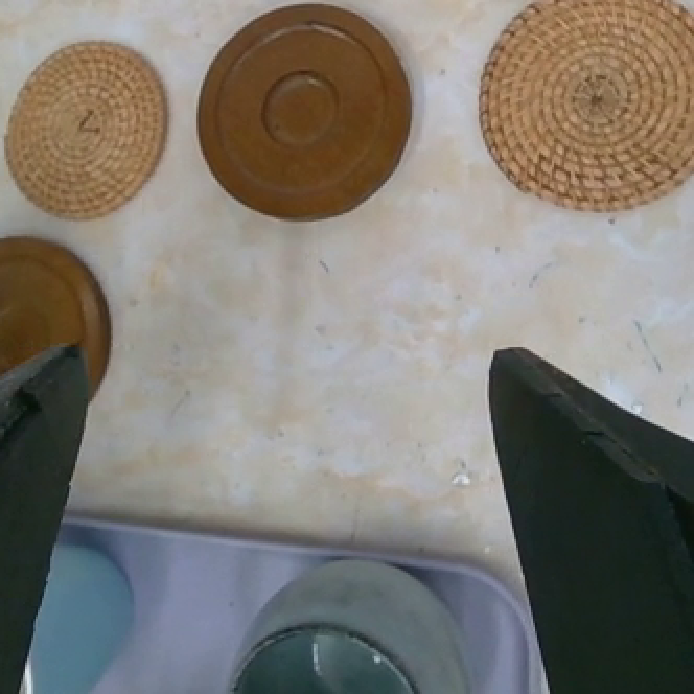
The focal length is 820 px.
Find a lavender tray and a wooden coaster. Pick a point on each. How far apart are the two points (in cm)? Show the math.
Lavender tray: at (199, 582), depth ≈ 40.1 cm
Wooden coaster: at (306, 95), depth ≈ 40.9 cm
Offset in the image plane ≈ 24.6 cm
Depth offset = 40.9 - 40.1 = 0.8 cm
Distance = sqrt(offset in the image plane^2 + depth offset^2) = sqrt(24.6^2 + 0.8^2) = 24.6 cm
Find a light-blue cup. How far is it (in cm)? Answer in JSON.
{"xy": [84, 621], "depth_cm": 36.3}
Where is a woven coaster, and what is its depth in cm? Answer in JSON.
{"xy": [605, 88], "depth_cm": 37.1}
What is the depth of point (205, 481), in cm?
40.9
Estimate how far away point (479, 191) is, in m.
0.387
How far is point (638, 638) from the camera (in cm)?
8.8
